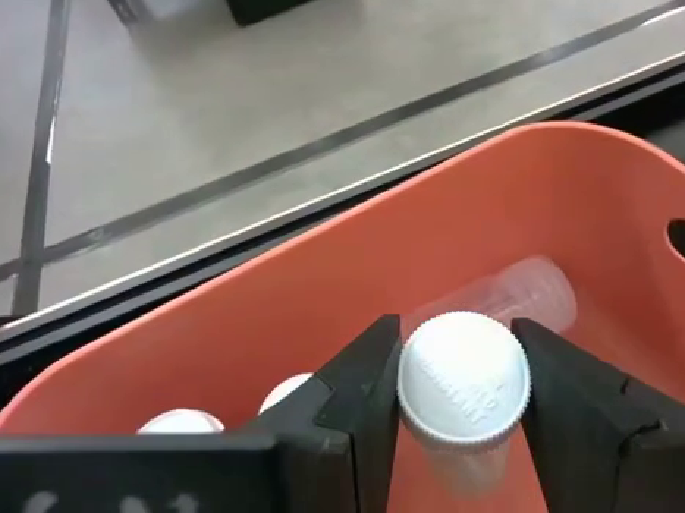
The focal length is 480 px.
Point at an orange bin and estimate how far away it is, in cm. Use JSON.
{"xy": [568, 192], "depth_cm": 16.4}
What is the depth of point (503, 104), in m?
1.547
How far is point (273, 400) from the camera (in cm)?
12.7
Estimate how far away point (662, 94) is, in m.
0.255
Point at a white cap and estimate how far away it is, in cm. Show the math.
Pixel: (464, 378)
Edge pixels: (464, 312), (464, 449)
Size in the image = 449 - 312 = 137 px
True size ≈ 2.6 cm
Distance from the camera = focal length · true size / size in the image = 480 · 2.6 / 137 = 9.1 cm
